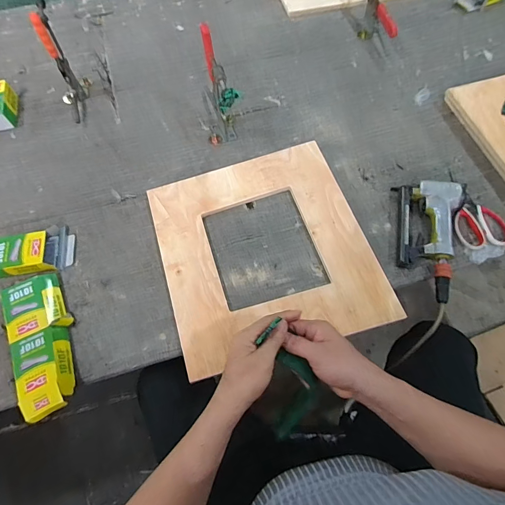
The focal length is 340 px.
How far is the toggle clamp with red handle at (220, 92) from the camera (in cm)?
72.2
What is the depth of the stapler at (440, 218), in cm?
67.8
